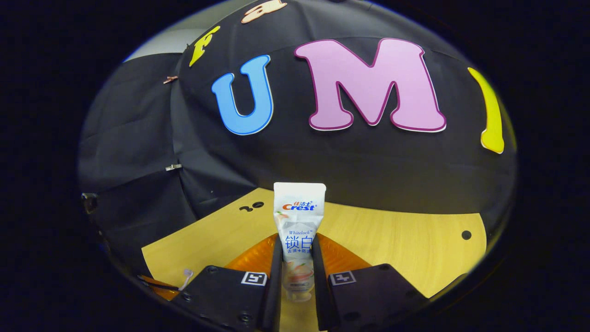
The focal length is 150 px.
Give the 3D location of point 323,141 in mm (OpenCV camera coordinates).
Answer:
(80, -92, 413)

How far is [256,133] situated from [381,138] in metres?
0.405

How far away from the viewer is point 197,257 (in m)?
0.316

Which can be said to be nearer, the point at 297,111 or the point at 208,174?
the point at 297,111

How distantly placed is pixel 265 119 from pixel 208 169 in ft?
1.660

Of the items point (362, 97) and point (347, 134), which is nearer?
point (362, 97)

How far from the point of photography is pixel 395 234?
1.077ft

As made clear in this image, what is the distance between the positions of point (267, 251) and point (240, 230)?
16.62 inches

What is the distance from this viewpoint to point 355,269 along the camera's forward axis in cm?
7.2

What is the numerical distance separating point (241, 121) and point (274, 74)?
23.0 cm

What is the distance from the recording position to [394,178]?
362 millimetres

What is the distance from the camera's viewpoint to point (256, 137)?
0.518 meters

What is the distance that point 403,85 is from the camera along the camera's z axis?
21.9 centimetres

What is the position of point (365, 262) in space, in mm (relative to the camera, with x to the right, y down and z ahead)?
(50, 74, 78)

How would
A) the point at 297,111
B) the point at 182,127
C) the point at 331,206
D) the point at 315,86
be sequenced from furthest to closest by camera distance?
the point at 182,127, the point at 331,206, the point at 297,111, the point at 315,86

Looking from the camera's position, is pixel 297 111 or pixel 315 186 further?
pixel 297 111

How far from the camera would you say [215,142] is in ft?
2.105

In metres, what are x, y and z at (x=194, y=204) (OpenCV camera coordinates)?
(-0.690, 0.263, 0.817)

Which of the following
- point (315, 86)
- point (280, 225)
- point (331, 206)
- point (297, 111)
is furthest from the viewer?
point (331, 206)

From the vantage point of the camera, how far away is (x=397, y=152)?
1.051 feet

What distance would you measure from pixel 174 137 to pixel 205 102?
0.384 meters

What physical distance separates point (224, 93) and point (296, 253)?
60.1 centimetres

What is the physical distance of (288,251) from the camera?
11.2 cm
